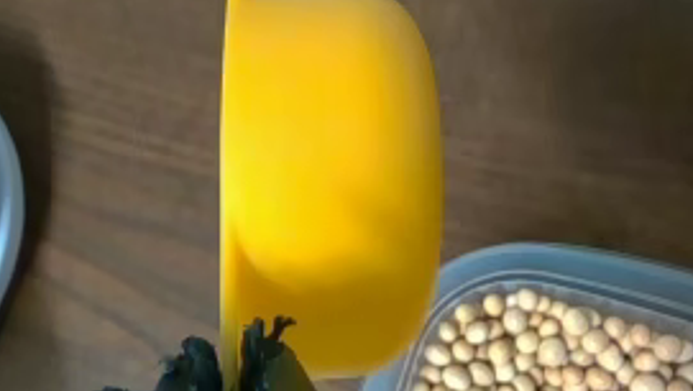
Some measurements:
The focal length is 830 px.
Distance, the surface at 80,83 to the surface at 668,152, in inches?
About 8.9 in apart.

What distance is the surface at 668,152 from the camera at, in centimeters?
Roughly 30.7 cm from the viewpoint.

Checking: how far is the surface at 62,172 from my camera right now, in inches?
Somewhere near 13.0 in.

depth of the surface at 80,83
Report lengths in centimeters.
About 33.9 cm.

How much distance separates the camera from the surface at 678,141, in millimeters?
308 mm from the camera.

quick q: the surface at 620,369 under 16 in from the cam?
Yes

